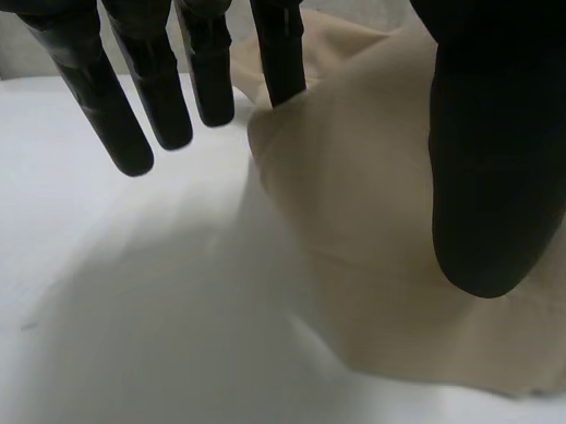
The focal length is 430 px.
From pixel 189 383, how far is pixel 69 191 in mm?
219

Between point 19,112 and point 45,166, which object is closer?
point 45,166

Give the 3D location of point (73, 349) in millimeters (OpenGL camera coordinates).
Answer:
(-103, -68, -206)

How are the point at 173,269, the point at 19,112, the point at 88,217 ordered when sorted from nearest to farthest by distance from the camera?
the point at 173,269 → the point at 88,217 → the point at 19,112

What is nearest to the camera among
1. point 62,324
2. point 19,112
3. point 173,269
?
point 62,324

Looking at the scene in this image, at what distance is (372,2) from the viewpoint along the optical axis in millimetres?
648

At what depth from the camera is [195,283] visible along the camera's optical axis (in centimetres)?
25.3

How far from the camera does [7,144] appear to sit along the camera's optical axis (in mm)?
420

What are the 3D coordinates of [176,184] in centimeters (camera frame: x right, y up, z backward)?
(-8.9, 2.2, -35.8)

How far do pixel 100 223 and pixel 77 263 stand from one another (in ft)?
0.152

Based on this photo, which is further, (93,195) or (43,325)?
(93,195)

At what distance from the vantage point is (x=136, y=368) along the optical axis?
0.199m

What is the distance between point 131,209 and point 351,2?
497 mm

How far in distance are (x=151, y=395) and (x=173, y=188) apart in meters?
0.196

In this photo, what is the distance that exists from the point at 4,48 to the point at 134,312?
24.22 inches

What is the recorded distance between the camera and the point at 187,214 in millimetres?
316

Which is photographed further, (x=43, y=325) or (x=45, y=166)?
(x=45, y=166)

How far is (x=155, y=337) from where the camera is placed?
0.712ft

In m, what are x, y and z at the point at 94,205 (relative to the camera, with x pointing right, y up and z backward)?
(-0.144, 0.005, -0.326)

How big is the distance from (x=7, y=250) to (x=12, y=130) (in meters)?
0.248

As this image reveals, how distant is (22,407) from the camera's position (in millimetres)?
179

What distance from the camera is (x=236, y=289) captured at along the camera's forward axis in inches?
9.74

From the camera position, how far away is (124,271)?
0.843 ft
